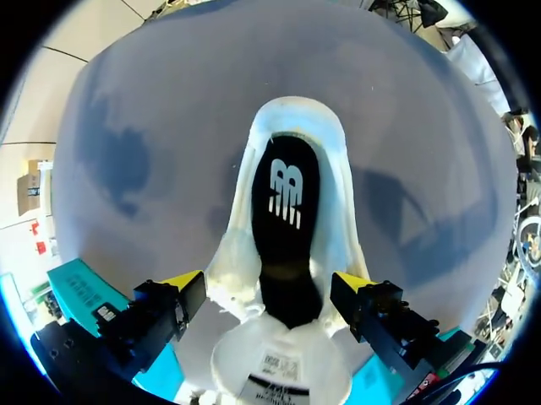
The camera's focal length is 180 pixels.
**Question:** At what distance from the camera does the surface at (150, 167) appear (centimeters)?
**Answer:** 20.4 centimeters

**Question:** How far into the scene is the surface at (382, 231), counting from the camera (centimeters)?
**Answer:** 18.4 centimeters

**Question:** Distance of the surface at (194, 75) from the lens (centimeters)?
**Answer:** 18.1 centimeters

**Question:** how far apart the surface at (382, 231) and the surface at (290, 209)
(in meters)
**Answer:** 0.126 meters

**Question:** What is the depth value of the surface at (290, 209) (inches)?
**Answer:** 6.0 inches

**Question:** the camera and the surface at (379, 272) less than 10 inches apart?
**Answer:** yep

